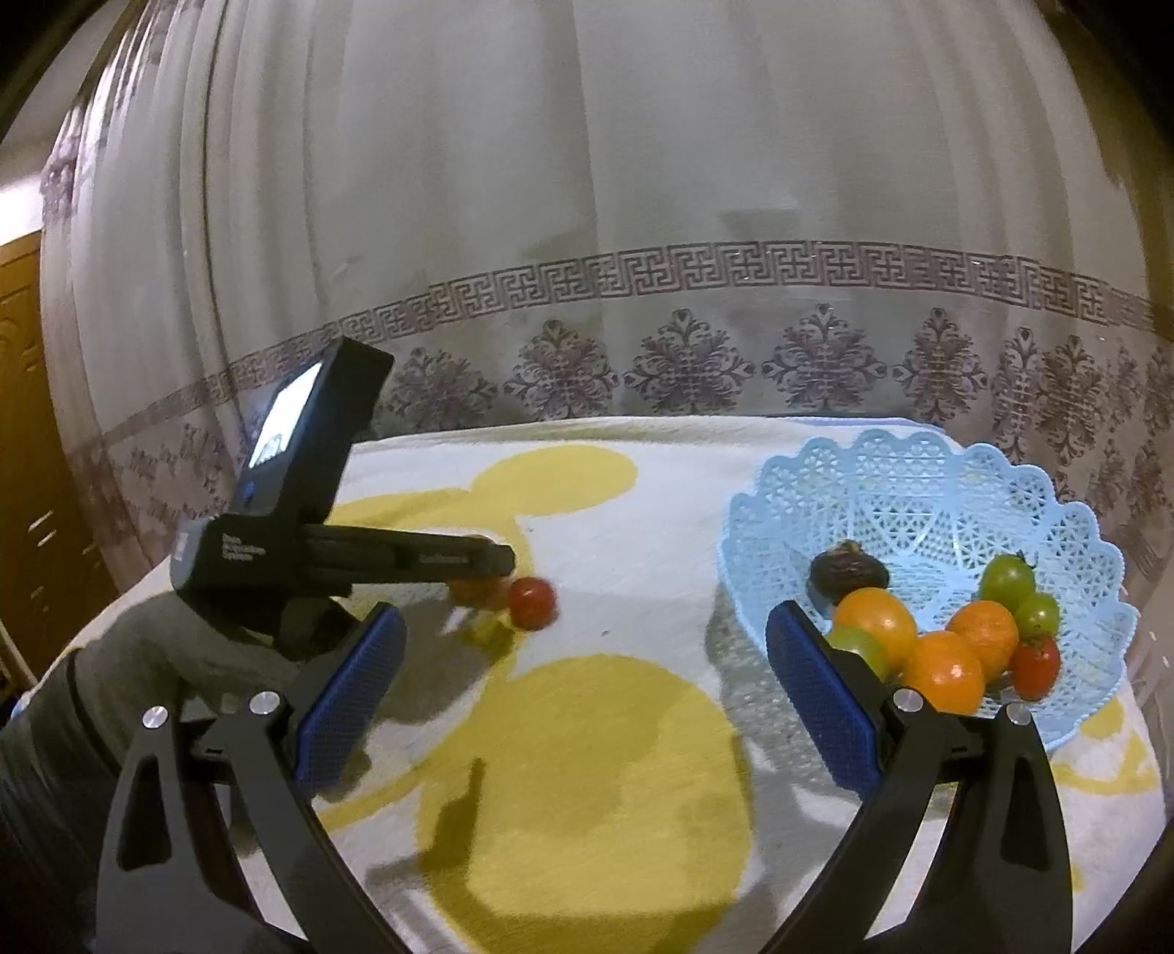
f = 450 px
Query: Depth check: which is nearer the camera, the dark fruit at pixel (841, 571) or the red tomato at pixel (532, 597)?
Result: The dark fruit.
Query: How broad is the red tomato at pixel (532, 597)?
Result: 2.5 cm.
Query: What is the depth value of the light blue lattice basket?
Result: 21.4 cm.
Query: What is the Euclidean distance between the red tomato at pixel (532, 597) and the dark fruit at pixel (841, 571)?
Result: 15.5 cm.
